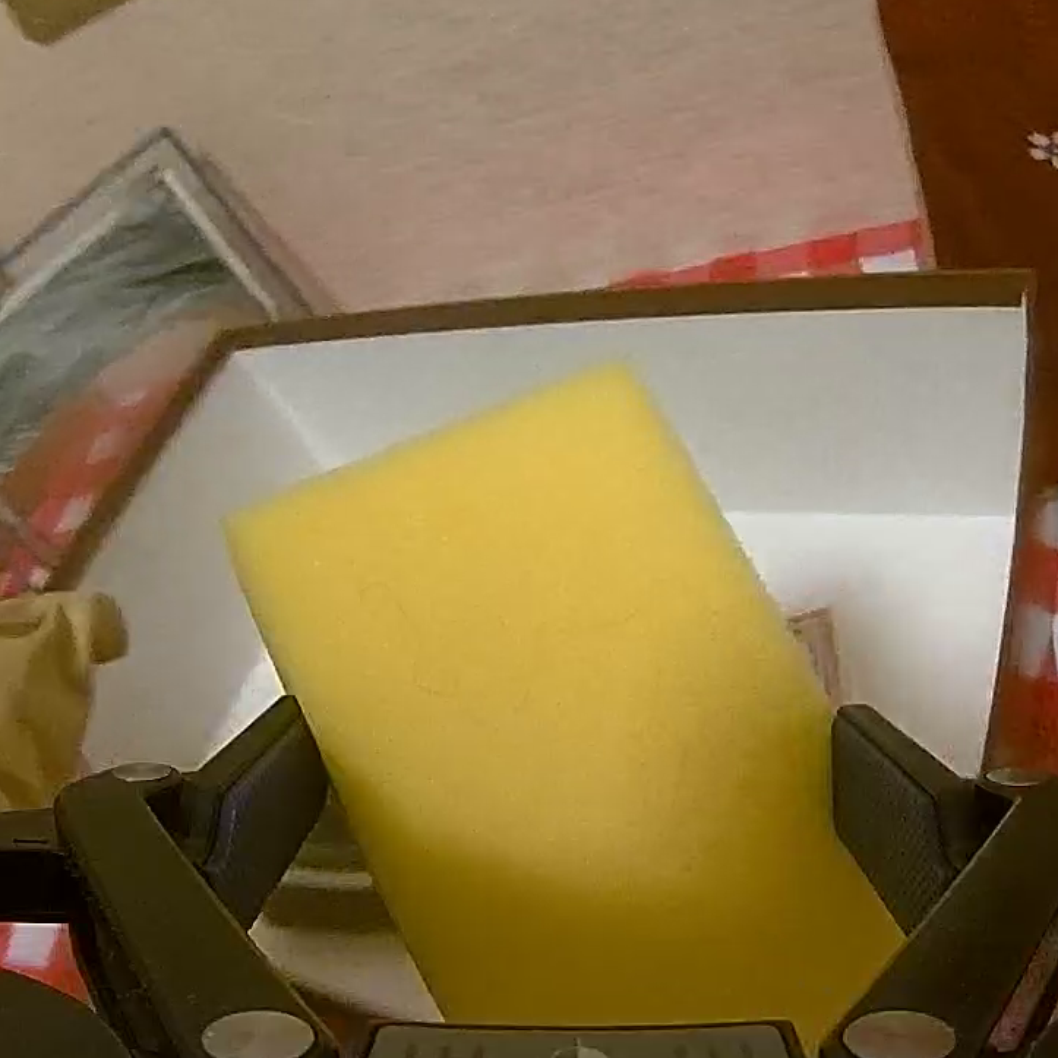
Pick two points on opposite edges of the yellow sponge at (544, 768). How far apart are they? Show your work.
Physical span ~ 6.2 cm
Edges: (365, 851), (801, 651)
Span in pixels = sqrt((801 - 365)**2 + (851 - 651)**2) = 480 px
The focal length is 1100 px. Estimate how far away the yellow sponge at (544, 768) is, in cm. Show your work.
Depth = focal length * physical span / span in pixels = 1100 * 6.2 / 480 = 14.2 cm
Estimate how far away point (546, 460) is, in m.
0.150
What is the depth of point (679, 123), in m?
0.531
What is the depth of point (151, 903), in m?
0.072
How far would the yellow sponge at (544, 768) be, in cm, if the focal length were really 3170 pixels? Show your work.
Depth = focal length * physical span / span in pixels = 3170 * 6.2 / 480 = 40.9 cm
